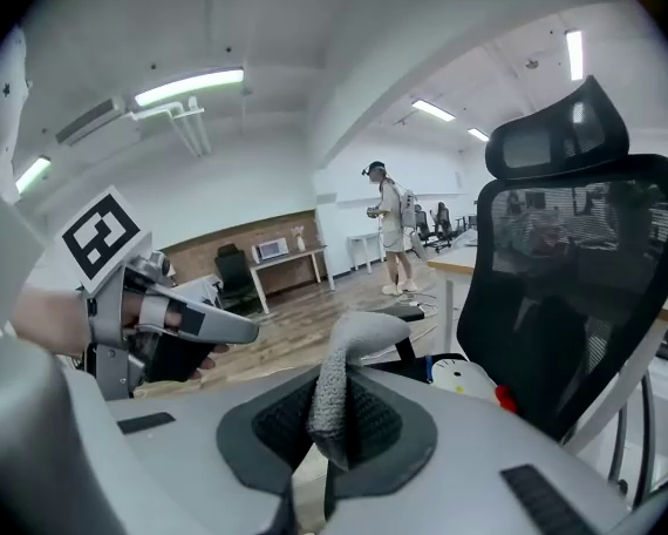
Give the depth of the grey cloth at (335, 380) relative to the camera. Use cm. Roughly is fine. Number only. 8
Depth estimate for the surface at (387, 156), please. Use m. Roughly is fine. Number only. 3.61
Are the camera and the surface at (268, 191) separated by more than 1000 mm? yes
